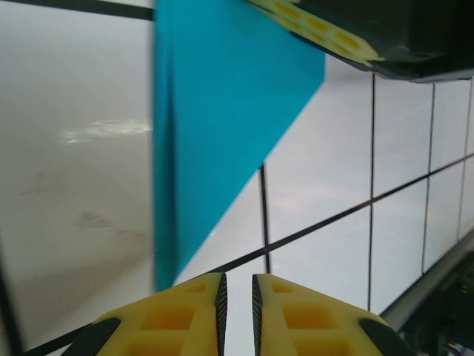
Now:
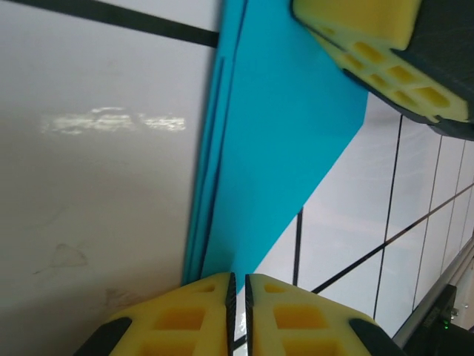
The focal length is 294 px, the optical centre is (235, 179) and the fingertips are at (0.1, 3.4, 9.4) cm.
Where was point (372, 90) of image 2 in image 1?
[319, 47]
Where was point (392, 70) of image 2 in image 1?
[311, 23]
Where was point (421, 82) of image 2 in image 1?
[331, 29]
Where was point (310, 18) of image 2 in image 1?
out of view
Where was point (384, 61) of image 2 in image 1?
[300, 16]
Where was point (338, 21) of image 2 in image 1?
out of view
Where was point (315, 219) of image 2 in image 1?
[280, 173]
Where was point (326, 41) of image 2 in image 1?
[259, 8]
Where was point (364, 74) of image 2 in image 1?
[304, 32]
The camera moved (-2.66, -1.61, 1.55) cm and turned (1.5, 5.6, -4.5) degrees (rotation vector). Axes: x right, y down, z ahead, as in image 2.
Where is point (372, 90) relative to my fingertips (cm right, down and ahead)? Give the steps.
Match in image 1: (319, 47)
Lens distortion: small
Without the rotation = (319, 47) rotated by (-1.5, -5.6, 4.5) degrees = (297, 65)
Shift in x = 297 - 372 = -75 px
Pixels from centre = 297 - 235 = 62 px
Depth = (focal length × move right - pixels from centre × move ahead) / shift = (294 × (-2.66) - 62 × 1.55) / (-75) = (-782.04 - 96.1) / (-75) = -878.14 / (-75) = 11.7 cm
Right of the camera = (x - centre x) × depth / focal length = (372 - 235) × 11.7 / 294 = 5.5 cm
Down from the camera = (y - centre y) × depth / focal length = (90 - 179) × 11.7 / 294 = -3.5 cm
Offset = (right, down, depth) - fingertips = (5.5, -3.5, 11.7) - (0.1, 3.4, 9.4) = (5.4, -6.9, 2.3) cm
Between the fingers? no
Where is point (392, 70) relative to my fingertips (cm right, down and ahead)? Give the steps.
Match in image 1: (311, 23)
Lens distortion: small
Without the rotation = (311, 23) rotated by (-1.5, -5.6, 4.5) degrees = (291, 41)
Shift in x = 291 - 392 = -101 px
Pixels from centre = 291 - 235 = 56 px
Depth = (focal length × move right - pixels from centre × move ahead) / shift = (294 × (-2.66) - 56 × 1.55) / (-101) = (-782.04 - 86.8) / (-101) = -868.84 / (-101) = 8.6 cm
Right of the camera = (x - centre x) × depth / focal length = (392 - 235) × 8.6 / 294 = 4.6 cm
Down from the camera = (y - centre y) × depth / focal length = (70 - 179) × 8.6 / 294 = -3.2 cm
Offset = (right, down, depth) - fingertips = (4.6, -3.2, 8.6) - (0.1, 3.4, 9.4) = (4.5, -6.6, -0.8) cm
Between the fingers? no
